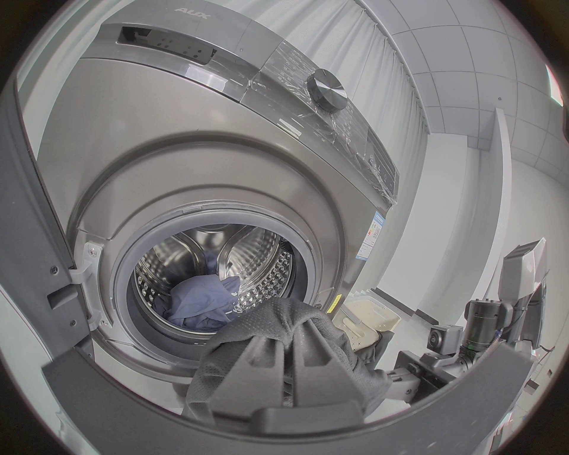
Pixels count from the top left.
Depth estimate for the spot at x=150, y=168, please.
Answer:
~10.9 centimeters.
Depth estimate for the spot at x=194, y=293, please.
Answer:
~35.1 centimeters.
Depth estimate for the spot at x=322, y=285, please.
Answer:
~29.1 centimeters.
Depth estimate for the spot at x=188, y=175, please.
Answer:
~13.0 centimeters.
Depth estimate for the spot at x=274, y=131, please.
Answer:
~14.4 centimeters.
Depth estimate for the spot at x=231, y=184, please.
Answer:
~15.6 centimeters.
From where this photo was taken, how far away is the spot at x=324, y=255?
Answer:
~26.3 centimeters.
